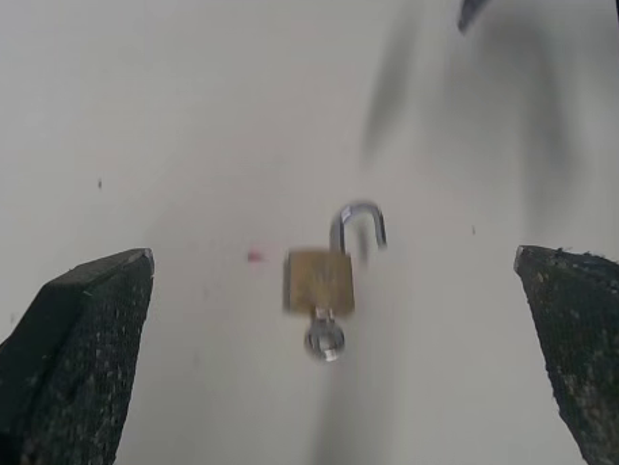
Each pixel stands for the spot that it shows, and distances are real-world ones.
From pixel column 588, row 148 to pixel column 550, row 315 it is 22 centimetres.
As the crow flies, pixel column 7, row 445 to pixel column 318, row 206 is 17 centimetres.
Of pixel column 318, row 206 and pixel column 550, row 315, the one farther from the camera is pixel column 318, row 206.
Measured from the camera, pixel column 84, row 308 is 7 centimetres away.
